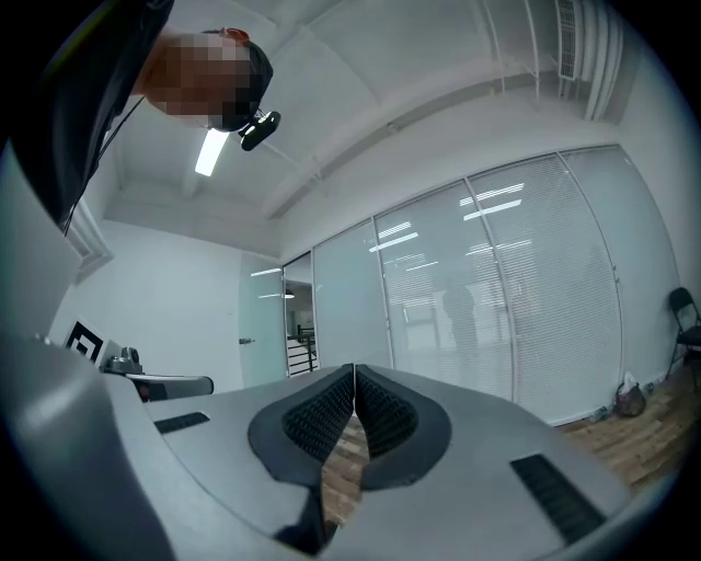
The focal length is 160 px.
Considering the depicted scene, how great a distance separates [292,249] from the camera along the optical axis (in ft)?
8.77

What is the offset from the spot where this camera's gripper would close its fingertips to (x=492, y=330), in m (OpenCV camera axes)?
(1.061, 0.316, 0.879)

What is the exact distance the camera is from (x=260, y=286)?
2.39m

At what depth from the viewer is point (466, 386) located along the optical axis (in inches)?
40.37

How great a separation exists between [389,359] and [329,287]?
1.09m

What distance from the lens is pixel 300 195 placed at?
2.67 metres

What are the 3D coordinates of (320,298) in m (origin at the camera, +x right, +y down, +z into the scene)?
(-0.393, 0.229, 2.105)

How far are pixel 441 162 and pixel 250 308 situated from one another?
9.755 feet

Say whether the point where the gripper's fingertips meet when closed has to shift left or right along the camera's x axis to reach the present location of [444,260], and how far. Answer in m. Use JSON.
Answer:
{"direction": "right", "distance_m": 0.789}

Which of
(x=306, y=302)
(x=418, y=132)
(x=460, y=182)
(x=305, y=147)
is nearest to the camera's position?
(x=460, y=182)

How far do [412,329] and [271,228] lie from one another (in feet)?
9.71

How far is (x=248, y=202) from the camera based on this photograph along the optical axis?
8.263ft

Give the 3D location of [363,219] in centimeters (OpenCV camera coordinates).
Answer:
(14.0, -70.3, 183.2)

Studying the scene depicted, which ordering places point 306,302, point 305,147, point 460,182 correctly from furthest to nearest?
point 306,302, point 305,147, point 460,182

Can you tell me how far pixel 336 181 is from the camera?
222.6 centimetres

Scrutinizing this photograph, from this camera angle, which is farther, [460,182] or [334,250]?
[334,250]

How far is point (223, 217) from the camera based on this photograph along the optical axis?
2245mm

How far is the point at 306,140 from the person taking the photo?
1686mm

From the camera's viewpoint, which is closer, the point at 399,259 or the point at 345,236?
the point at 399,259

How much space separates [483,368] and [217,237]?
3578 millimetres

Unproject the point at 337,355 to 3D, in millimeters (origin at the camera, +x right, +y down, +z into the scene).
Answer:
(-150, 865, 1816)

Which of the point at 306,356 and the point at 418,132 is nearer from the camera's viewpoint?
the point at 418,132

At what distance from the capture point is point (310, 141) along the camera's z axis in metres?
1.71

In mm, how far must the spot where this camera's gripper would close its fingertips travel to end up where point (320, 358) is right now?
2133

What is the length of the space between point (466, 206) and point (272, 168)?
2.51 m

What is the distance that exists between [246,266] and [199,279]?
0.71m

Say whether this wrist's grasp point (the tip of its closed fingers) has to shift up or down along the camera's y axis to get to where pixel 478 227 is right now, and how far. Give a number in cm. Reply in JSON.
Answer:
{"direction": "up", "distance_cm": 48.9}
